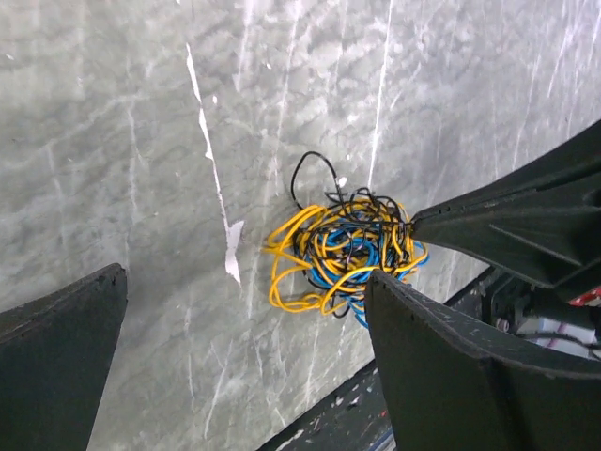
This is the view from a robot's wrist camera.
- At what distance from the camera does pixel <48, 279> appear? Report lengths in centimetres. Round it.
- 15 centimetres
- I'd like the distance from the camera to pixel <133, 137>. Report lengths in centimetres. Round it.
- 16 centimetres
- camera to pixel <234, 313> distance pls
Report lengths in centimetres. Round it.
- 21 centimetres
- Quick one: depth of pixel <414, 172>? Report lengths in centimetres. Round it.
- 30 centimetres
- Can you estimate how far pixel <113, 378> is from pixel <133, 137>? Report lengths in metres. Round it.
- 0.10 metres
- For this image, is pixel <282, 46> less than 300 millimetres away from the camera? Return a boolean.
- true
